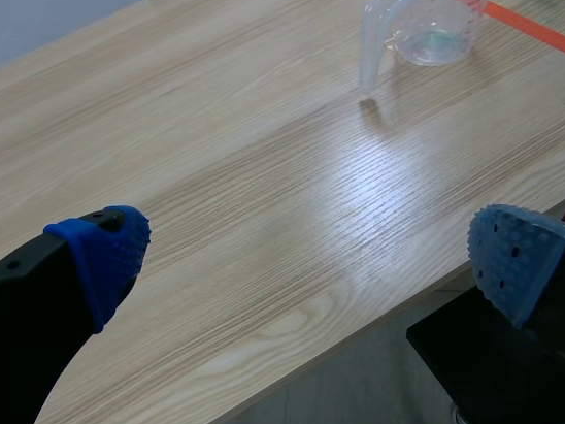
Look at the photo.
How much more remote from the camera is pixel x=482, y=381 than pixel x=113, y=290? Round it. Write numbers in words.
Thirty-four centimetres
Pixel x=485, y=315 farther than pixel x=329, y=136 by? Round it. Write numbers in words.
Eleven centimetres
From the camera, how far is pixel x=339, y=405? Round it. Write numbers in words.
Ninety-two centimetres
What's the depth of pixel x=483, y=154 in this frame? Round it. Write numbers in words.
Thirty-three centimetres
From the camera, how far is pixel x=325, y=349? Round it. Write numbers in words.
Twenty-seven centimetres
